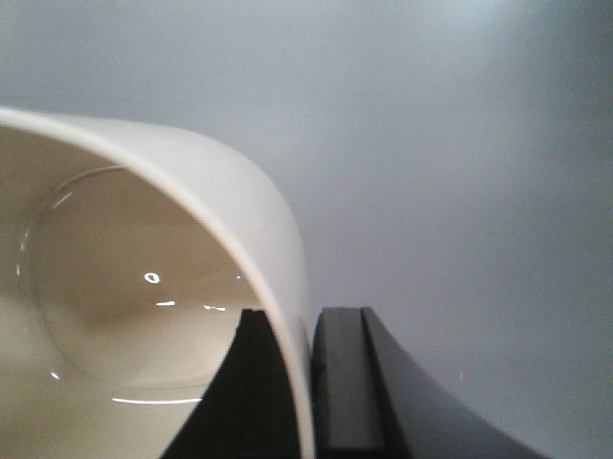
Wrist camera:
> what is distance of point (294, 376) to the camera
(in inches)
It's roughly 3.3 inches from the lens.
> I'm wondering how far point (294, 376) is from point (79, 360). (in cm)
I get 11.7 centimeters.
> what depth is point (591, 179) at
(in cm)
115.5 centimeters or so.
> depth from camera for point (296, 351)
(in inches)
It's 3.4 inches away.
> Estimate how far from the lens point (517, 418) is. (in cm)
It's roughly 97.7 centimeters from the lens.
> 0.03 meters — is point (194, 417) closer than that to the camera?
no
